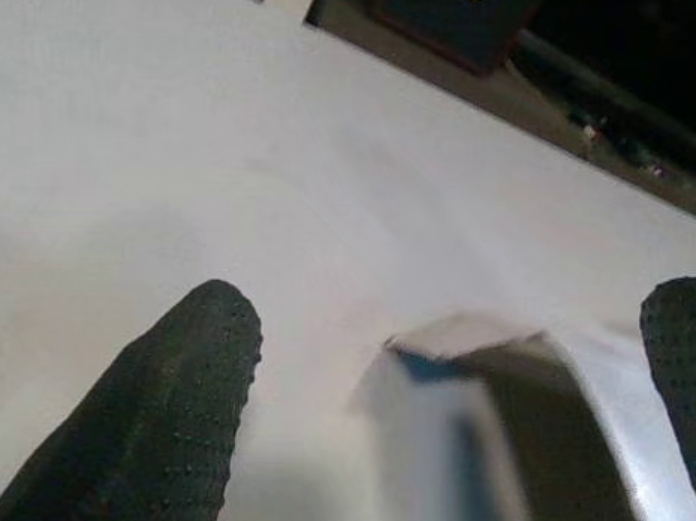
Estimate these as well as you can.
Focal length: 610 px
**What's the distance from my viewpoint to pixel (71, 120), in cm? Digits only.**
22.4

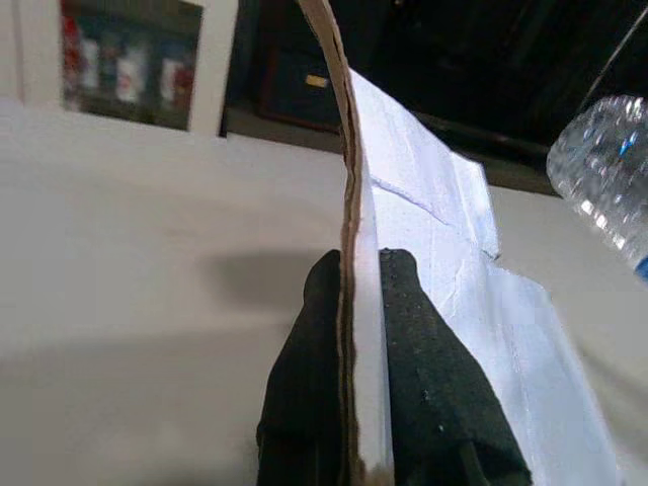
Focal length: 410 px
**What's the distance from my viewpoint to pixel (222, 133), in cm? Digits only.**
88.9

